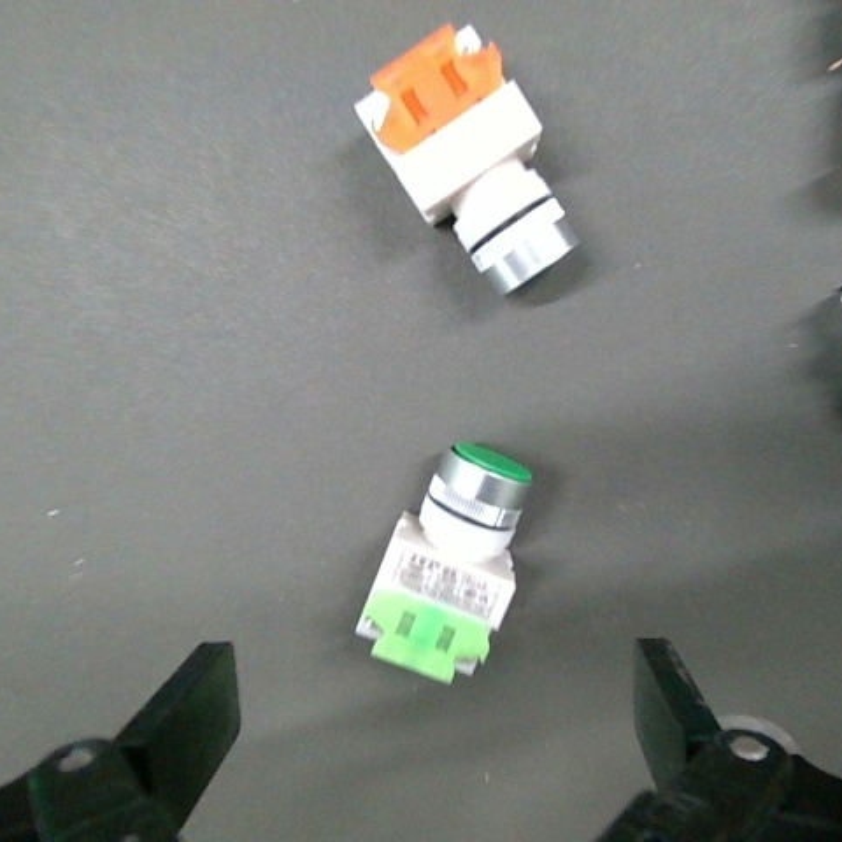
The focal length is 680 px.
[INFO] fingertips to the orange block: 14.7 cm
